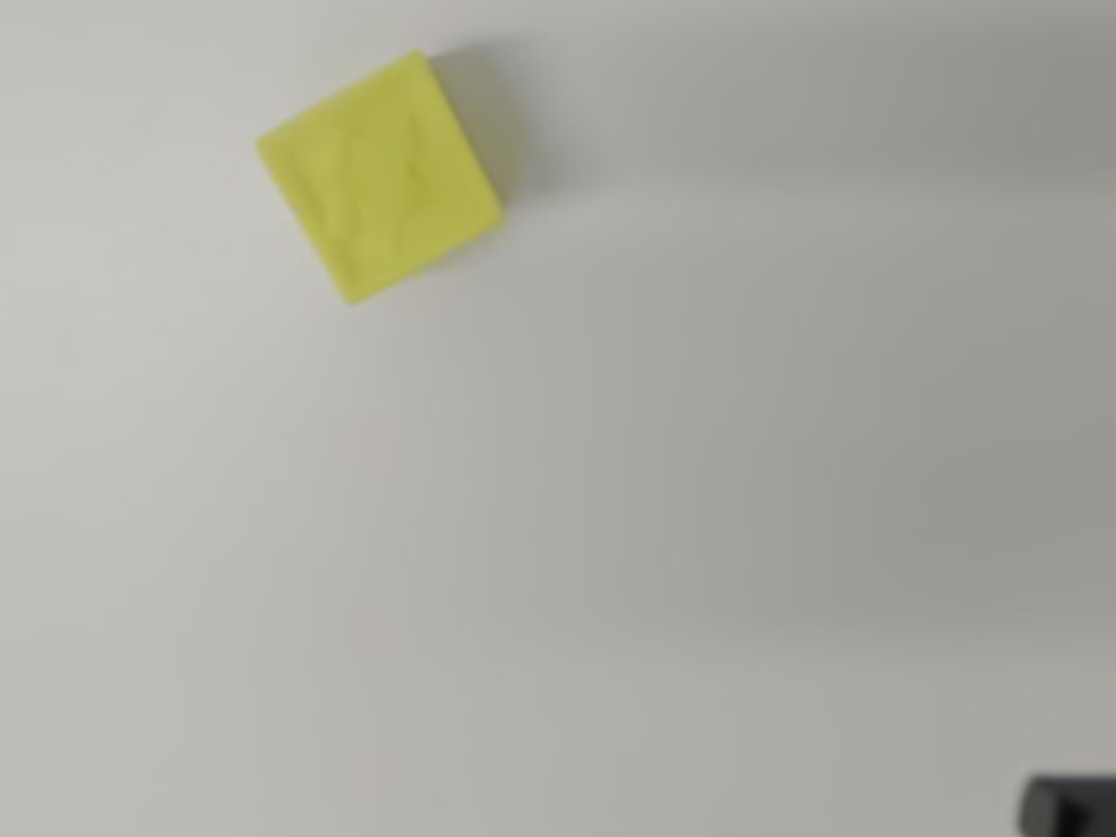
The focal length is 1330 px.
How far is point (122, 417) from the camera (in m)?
0.457
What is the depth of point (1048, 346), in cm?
44.0
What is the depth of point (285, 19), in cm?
42.6
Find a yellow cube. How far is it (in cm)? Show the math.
Location: (382, 177)
Edges: (336, 95), (431, 265)
Span in the image = √((431 − 336)² + (265 − 95)²) = 195 px
Actual span ≈ 5.5 cm
Depth = focal length × actual span / span in the image = 1330 × 5.5 / 195 = 37.5 cm
